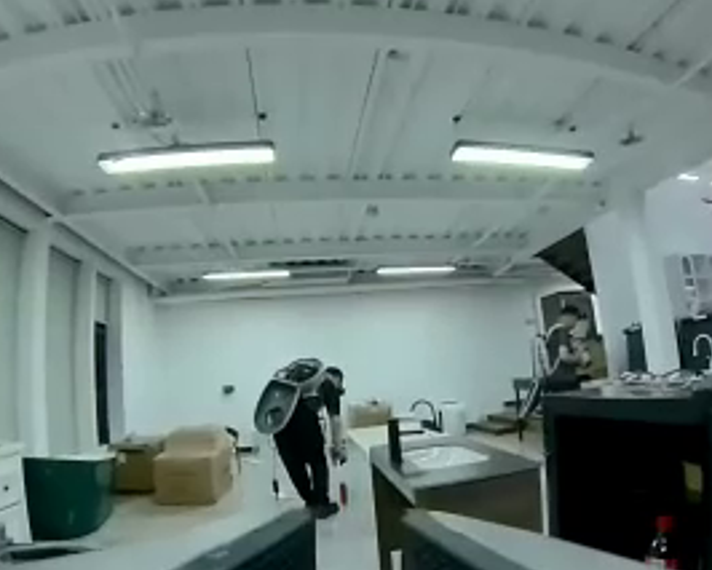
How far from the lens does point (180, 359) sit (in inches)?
200.73

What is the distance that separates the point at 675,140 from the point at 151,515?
6.002 m

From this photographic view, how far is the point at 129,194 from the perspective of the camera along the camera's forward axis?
359.0cm

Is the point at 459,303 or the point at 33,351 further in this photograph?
the point at 459,303

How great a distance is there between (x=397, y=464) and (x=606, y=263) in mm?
4341

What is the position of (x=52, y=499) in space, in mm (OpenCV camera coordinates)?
(-2309, 1578, 2398)

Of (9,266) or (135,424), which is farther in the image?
(135,424)

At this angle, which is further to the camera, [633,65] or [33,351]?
[33,351]

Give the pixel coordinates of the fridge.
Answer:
(635, 437)

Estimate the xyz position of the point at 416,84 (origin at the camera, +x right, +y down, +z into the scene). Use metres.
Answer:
(0.400, -1.362, 2.579)

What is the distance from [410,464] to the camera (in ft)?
5.033

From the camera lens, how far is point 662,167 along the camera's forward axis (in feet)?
11.288

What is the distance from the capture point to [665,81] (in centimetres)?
214.7

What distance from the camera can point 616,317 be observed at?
4.375m

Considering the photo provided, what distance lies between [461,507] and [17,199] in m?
4.106

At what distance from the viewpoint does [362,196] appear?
3897 millimetres

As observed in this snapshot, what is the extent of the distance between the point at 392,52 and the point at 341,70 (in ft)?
1.139

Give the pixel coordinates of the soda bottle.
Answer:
(662,539)

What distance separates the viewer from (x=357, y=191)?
3899 mm
